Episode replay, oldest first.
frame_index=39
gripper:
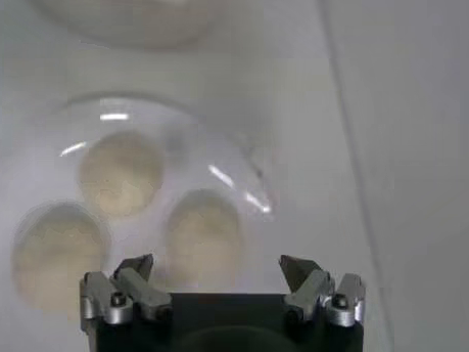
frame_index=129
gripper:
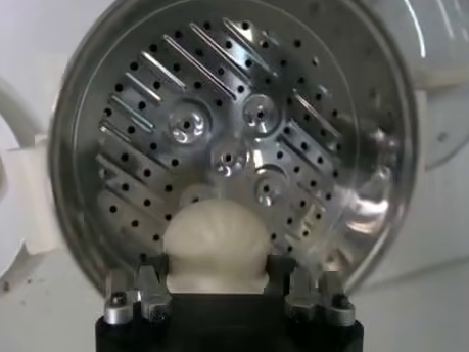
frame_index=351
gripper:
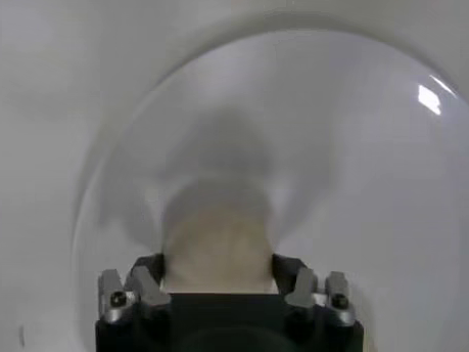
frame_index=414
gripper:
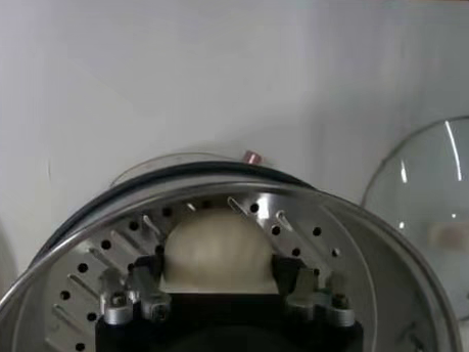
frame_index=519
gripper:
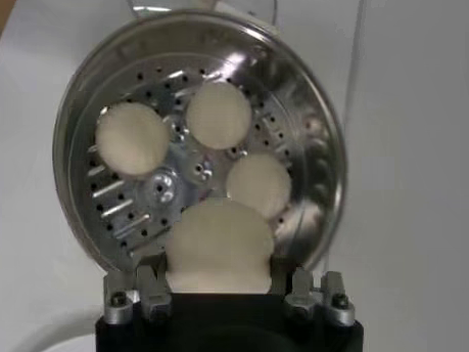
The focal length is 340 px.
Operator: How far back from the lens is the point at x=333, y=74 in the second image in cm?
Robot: 32.8
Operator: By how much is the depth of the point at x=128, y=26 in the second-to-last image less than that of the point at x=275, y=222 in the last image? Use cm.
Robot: 6.8
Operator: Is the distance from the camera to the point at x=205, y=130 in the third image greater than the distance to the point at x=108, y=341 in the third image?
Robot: yes
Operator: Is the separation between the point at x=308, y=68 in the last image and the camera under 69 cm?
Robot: yes
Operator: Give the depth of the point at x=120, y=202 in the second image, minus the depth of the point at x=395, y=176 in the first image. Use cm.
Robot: -14.7
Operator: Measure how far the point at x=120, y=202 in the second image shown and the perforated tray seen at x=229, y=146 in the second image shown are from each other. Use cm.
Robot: 11.0
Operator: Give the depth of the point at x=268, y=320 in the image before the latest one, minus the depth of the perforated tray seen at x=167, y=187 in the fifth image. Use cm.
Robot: -22.0
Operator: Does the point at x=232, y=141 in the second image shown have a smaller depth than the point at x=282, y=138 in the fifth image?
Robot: yes
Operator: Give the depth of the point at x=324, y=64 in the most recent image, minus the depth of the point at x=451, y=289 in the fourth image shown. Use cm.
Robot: 17.1
